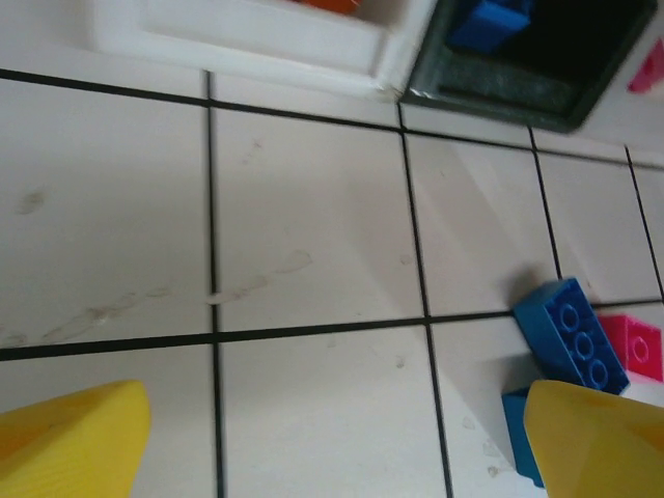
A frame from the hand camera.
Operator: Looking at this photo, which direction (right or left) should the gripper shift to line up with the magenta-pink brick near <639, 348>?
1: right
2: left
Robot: 1
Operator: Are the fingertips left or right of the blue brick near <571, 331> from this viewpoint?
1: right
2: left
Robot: 2
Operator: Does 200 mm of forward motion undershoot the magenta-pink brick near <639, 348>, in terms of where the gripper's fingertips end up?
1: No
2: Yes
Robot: 1
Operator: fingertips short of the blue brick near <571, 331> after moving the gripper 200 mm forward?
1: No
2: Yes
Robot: 1
